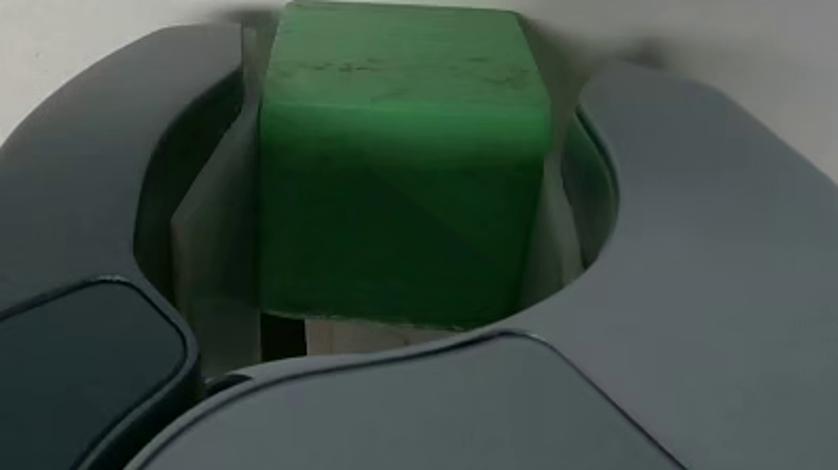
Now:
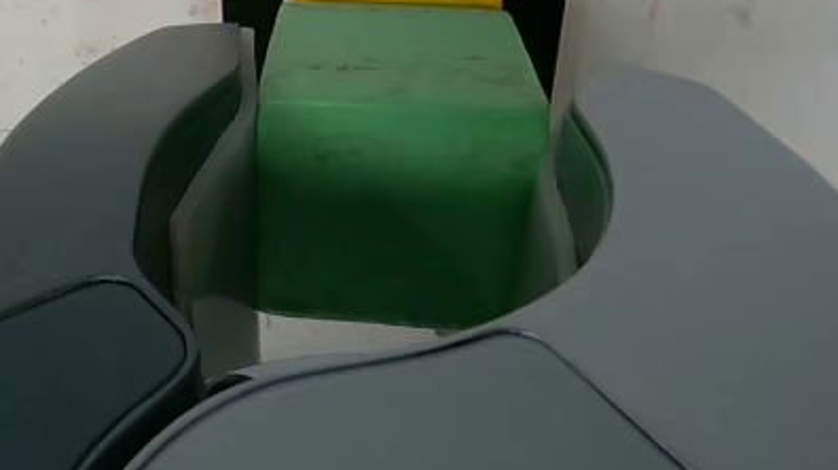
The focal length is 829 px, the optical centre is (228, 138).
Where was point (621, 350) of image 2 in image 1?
on the gripper
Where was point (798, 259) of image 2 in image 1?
on the gripper
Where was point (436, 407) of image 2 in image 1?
on the gripper
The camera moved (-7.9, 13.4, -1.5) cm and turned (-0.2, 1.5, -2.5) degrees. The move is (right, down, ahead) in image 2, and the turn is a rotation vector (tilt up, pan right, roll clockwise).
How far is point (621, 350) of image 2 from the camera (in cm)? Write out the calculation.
In image 1: it moves with the camera, so can't triangulate
Depth ≈ 6.5 cm
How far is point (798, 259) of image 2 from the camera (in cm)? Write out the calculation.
In image 1: it moves with the camera, so can't triangulate
Depth ≈ 7.1 cm
